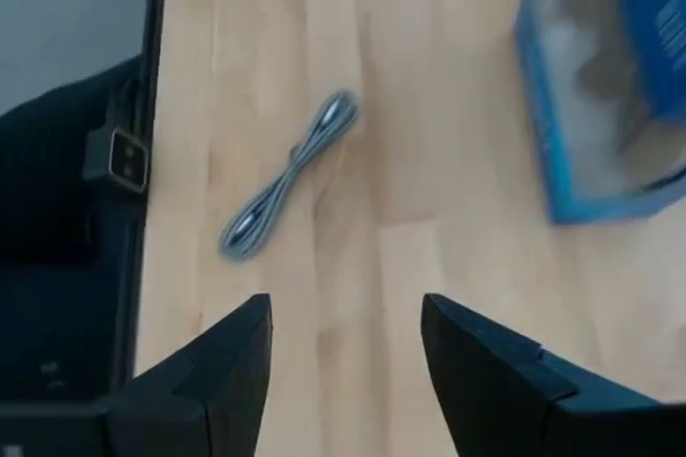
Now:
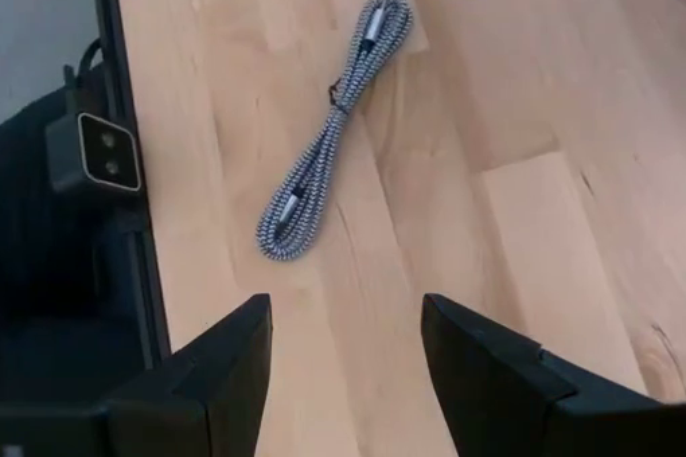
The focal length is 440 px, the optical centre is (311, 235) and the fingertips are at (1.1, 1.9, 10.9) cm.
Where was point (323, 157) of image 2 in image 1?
[276, 194]
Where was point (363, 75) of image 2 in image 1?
[314, 146]
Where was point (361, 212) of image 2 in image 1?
[294, 236]
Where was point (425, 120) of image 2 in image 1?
[352, 182]
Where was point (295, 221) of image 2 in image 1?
[248, 233]
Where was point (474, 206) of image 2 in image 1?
[370, 249]
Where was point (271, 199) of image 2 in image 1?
[235, 214]
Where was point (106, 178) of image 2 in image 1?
[122, 176]
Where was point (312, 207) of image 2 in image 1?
[262, 226]
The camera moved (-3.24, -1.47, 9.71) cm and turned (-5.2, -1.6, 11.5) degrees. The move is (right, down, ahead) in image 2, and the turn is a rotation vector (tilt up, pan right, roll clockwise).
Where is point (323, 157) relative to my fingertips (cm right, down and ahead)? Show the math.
Match in image 1: (276, 194)
Lens distortion: small
Corrected for the turn = (276, 194) rotated by (5.2, 1.6, -11.5) degrees = (276, 160)
Disparity in x = 276 - 323 = -47 px
Pixels from centre = 276 - 311 = -35 px
Depth = (focal length × move right - pixels from centre × move ahead) / disparity = (440 × (-3.24) - (-35) × 9.71) / (-47) = (-1425.6 - (-339.85)) / (-47) = -1085.75 / (-47) = 23.1 cm
Right of the camera = (x - centre x) × depth / focal length = (323 - 311) × 23.1 / 440 = 0.6 cm
Down from the camera = (y - centre y) × depth / focal length = (157 - 235) × 23.1 / 440 = -4.1 cm
From the fingertips = (right, down, depth) - fingertips = (0.6, -4.1, 23.1) - (1.1, 1.9, 10.9) = (-0.5, -6.0, 12.2) cm
Between the fingers? no
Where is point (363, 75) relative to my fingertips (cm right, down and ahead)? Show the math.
Match in image 1: (314, 146)
Lens distortion: small
Corrected for the turn = (314, 146) rotated by (5.2, 1.6, -11.5) degrees = (304, 104)
Disparity in x = 304 - 363 = -59 px
Pixels from centre = 304 - 311 = -7 px
Depth = (focal length × move right - pixels from centre × move ahead) / disparity = (440 × (-3.24) - (-7) × 9.71) / (-59) = (-1425.6 - (-67.97)) / (-59) = -1357.63 / (-59) = 23.0 cm
Right of the camera = (x - centre x) × depth / focal length = (363 - 311) × 23.0 / 440 = 2.7 cm
Down from the camera = (y - centre y) × depth / focal length = (75 - 235) × 23.0 / 440 = -8.4 cm
From the fingertips = (right, down, depth) - fingertips = (2.7, -8.4, 23.0) - (1.1, 1.9, 10.9) = (1.6, -10.3, 12.1) cm
Between the fingers? no
